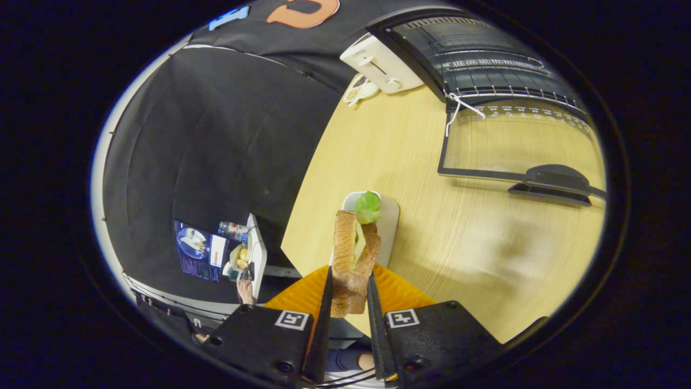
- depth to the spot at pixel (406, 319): 0.061 metres.
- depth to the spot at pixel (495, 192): 0.140 metres.
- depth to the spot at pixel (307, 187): 0.499 metres.
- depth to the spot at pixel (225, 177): 0.733 metres.
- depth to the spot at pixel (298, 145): 0.834 metres.
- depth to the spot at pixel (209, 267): 0.714 metres.
